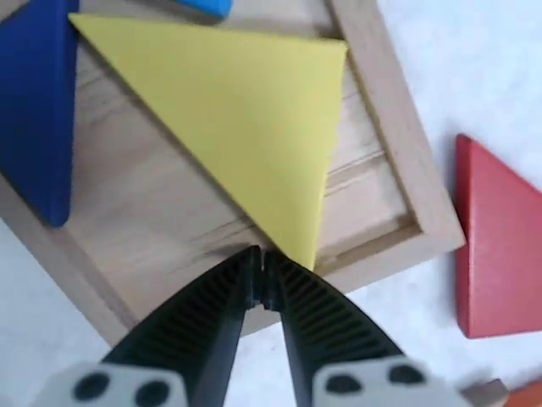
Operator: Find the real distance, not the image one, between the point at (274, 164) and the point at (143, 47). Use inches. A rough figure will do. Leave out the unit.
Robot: 2
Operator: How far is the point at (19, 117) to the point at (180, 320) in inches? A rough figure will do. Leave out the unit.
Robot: 3
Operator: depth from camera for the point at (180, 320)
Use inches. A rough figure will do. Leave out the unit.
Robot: 4
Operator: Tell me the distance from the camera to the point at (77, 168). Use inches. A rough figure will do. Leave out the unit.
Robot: 5
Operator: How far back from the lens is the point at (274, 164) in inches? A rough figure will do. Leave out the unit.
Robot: 5
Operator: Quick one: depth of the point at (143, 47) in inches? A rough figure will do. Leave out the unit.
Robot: 4
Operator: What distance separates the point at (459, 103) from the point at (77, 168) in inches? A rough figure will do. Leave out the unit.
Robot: 5
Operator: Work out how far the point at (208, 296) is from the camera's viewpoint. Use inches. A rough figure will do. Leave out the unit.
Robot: 4
